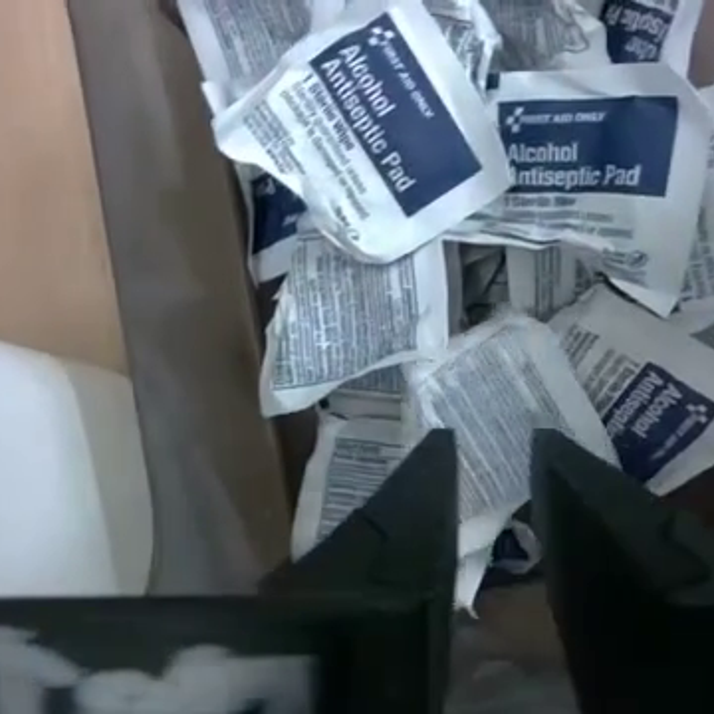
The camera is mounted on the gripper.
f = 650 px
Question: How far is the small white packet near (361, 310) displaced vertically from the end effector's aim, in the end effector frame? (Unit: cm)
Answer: Up by 1.6 centimeters

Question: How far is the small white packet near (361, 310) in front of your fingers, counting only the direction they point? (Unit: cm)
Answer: Approximately 3.9 centimeters

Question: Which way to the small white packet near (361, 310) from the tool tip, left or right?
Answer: Left

